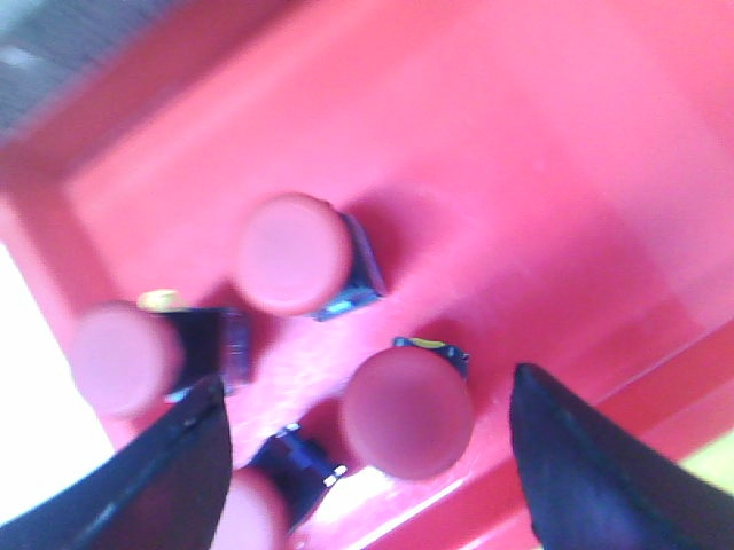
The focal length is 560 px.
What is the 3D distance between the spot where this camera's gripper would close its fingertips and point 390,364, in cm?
4.3

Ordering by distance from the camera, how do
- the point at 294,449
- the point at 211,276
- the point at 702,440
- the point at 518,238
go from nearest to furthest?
the point at 702,440
the point at 294,449
the point at 518,238
the point at 211,276

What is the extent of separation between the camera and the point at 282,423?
240 mm

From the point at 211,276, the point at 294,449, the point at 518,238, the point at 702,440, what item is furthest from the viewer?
the point at 211,276

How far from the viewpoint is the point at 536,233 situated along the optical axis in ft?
0.752

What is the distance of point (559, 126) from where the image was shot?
23.2 centimetres

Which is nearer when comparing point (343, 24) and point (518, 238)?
point (518, 238)

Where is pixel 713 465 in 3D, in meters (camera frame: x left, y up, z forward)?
(-0.127, -0.075, 0.210)

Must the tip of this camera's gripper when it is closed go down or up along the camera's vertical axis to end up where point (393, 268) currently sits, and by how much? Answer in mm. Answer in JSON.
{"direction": "up", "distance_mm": 29}

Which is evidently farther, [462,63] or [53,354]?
[53,354]

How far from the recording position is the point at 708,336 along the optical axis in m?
0.212

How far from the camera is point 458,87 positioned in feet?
0.795

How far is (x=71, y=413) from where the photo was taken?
0.864 feet

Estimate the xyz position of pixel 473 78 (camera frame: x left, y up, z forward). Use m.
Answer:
(-0.044, 0.079, 0.242)

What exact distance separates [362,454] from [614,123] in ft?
0.540

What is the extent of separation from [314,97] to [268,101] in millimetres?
21

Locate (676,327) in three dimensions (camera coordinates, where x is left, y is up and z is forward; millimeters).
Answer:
(-116, -24, 215)

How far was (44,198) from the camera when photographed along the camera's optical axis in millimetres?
262

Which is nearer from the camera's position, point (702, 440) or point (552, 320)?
point (702, 440)

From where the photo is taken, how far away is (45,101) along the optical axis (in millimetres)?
214

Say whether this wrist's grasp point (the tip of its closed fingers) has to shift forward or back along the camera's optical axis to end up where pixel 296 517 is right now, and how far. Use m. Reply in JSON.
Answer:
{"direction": "forward", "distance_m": 0.081}

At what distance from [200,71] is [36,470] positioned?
0.200m

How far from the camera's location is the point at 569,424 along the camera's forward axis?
8.9 cm

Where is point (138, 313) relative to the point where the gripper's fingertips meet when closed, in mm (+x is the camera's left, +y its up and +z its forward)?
(74, 16, 60)

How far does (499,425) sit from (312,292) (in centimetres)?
10.5

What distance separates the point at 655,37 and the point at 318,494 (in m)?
0.224

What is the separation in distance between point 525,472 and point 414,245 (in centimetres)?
13.8
